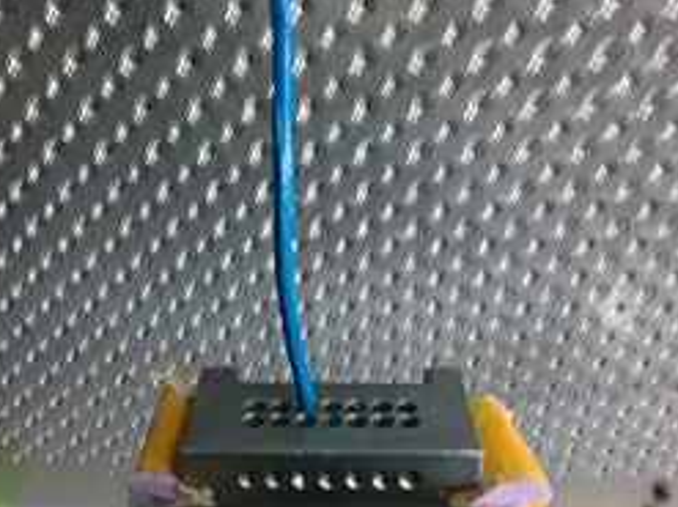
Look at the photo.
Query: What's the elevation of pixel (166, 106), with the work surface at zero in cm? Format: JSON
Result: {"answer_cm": 0.0}
